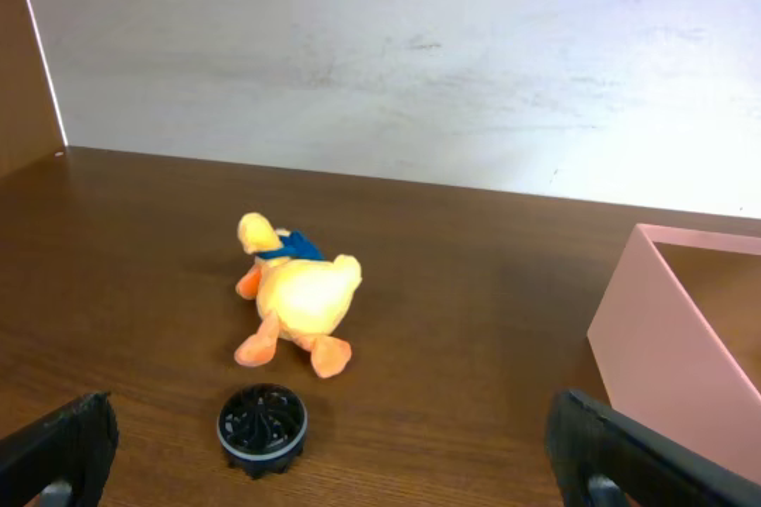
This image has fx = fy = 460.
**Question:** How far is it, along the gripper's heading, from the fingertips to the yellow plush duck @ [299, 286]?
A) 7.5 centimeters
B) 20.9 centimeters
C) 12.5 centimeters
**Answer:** B)

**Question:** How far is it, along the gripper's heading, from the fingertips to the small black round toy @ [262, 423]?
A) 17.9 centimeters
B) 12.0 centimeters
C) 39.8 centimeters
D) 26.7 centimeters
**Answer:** B)

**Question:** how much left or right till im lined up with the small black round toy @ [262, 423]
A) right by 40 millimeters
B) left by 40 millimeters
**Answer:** B)

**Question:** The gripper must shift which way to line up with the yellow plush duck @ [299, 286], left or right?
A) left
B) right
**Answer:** A)

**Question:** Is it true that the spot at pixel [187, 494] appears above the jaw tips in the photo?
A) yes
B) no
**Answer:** B)

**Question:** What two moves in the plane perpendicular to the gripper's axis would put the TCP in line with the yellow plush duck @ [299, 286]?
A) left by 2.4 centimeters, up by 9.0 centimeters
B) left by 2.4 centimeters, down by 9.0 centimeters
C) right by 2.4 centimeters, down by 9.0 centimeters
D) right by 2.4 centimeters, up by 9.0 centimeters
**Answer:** B)

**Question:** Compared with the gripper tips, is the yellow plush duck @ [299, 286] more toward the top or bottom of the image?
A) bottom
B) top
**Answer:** B)

